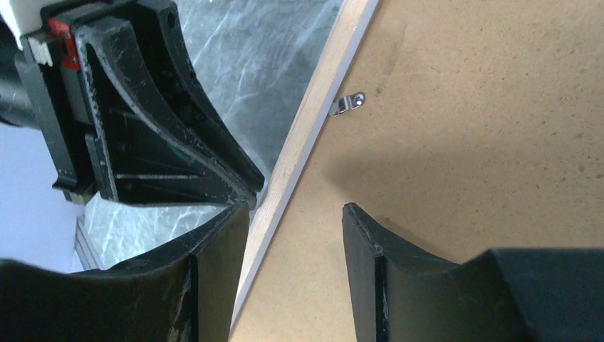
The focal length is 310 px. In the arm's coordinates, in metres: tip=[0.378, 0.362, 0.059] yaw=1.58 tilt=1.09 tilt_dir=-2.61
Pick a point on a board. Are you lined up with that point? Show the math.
Board: pixel (320, 101)
Spot straight below the gripper: (337, 203)
Gap right in the picture: about -0.003 m
Gap up in the picture: about 0.056 m
Picture right, in the arm's axes = (cos(yaw), sin(yaw)) = (cos(1.58), sin(1.58)) = (-0.009, 1.000)
Picture up, in the arm's axes = (-sin(yaw), cos(yaw)) = (-1.000, -0.009)
Move = gap right * picture right + gap up * picture up = -0.003 * (-0.009, 1.000) + 0.056 * (-1.000, -0.009) = (-0.056, -0.004) m
Goal = tip + move = (0.378, 0.362) + (-0.056, -0.004) = (0.322, 0.358) m
Length of the move = sqrt((-0.056)^2 + (-0.004)^2) = 0.056 m
Lined up (within 0.02 m)? 0.056 >= 0.02, so no
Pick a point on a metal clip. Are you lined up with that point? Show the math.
Metal clip: pixel (351, 101)
Spot straight below the gripper: (337, 203)
Gap right in the picture: about 0.012 m
Gap up in the picture: about 0.055 m
Picture right, in the arm's axes = (cos(yaw), sin(yaw)) = (cos(1.58), sin(1.58)) = (-0.009, 1.000)
Picture up, in the arm's axes = (-sin(yaw), cos(yaw)) = (-1.000, -0.009)
Move = gap right * picture right + gap up * picture up = 0.012 * (-0.009, 1.000) + 0.055 * (-1.000, -0.009) = (-0.055, 0.012) m
Goal = tip + move = (0.378, 0.362) + (-0.055, 0.012) = (0.323, 0.374) m
Length of the move = sqrt((-0.055)^2 + 0.012^2) = 0.056 m
Lined up (within 0.02 m)? 0.056 >= 0.02, so no
